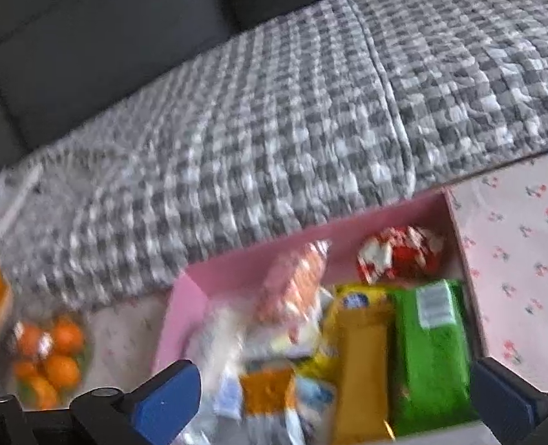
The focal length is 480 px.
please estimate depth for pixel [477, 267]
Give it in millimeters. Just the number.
344
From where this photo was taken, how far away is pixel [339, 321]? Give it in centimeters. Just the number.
32.0
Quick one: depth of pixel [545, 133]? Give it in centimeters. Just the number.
35.8
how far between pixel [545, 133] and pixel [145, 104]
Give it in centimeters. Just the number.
65.7
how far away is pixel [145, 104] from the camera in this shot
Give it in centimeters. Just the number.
81.3
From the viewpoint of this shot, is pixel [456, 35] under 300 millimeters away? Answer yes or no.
no
